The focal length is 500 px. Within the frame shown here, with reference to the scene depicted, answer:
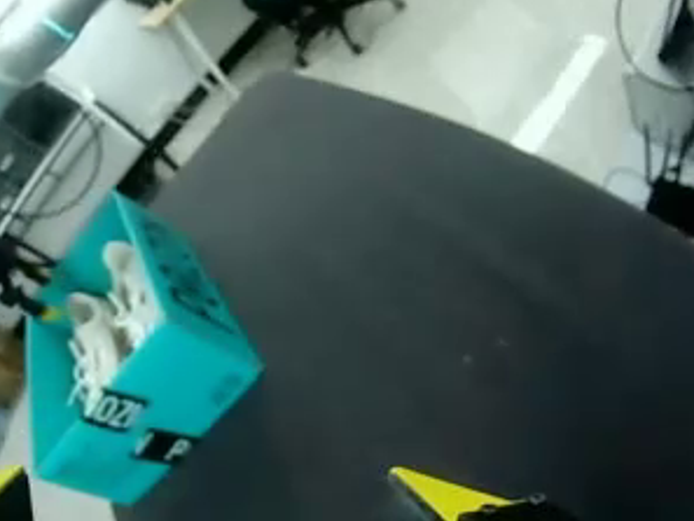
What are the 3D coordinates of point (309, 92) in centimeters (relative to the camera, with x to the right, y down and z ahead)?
(-5.7, -30.5, 86.2)

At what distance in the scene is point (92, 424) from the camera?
0.474 m

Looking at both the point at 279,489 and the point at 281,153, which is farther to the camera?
the point at 281,153

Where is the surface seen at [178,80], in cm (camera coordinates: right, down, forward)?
(-107.4, -123.8, 303.9)

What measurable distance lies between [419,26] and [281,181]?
1782 millimetres

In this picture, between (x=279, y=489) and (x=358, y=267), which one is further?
(x=358, y=267)

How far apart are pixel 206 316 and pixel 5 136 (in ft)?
8.114

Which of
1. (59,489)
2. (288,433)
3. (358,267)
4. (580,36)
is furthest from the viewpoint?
(59,489)

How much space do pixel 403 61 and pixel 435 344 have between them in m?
1.914

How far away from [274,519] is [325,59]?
2451mm

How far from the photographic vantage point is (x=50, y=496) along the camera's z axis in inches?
77.56

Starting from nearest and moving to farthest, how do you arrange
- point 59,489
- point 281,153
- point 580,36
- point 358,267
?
point 358,267 → point 281,153 → point 580,36 → point 59,489

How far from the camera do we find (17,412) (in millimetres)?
2624

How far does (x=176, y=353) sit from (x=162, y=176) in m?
2.769

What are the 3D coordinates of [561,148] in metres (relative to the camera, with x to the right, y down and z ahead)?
(0.685, -0.345, 1.412)

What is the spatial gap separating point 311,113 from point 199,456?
1.889 ft

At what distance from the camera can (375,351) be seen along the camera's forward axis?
0.508 meters

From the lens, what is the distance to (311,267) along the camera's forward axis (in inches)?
24.69

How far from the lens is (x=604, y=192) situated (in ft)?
1.456

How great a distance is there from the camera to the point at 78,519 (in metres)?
1.758

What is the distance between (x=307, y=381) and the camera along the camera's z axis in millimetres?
537

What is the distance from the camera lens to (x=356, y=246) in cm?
60.2
